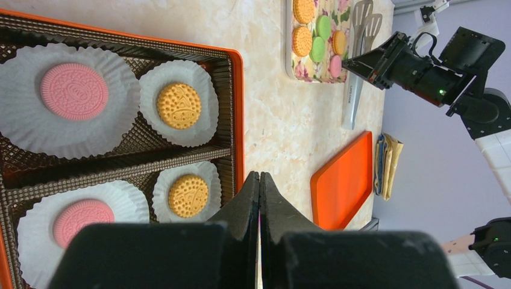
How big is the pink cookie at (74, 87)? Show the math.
True size ≈ 4.4 cm
Opposite edges: (74, 63), (74, 120)
Size in the image = 120 − 63 = 57 px
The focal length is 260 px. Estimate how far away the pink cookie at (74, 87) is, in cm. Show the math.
Depth = focal length × true size / size in the image = 260 × 4.4 / 57 = 20.1 cm
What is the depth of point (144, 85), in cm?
24.5
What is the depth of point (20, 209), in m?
0.189
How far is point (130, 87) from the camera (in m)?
0.226
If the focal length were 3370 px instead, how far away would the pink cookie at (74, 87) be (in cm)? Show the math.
Depth = focal length × true size / size in the image = 3370 × 4.4 / 57 = 260.1 cm
